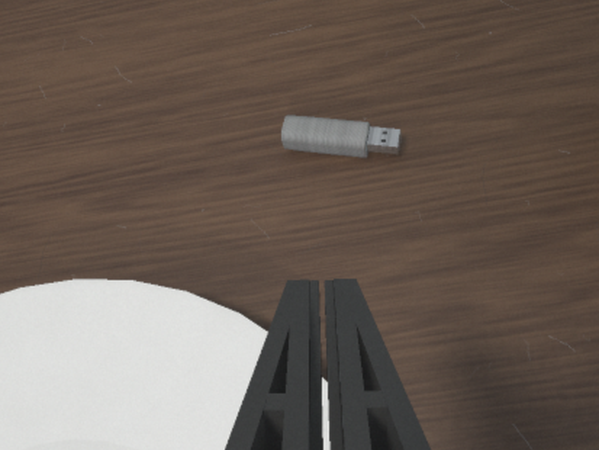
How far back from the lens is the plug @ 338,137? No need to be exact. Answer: 24 cm
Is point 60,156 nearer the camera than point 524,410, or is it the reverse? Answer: point 524,410
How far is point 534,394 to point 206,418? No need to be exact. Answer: 10 cm
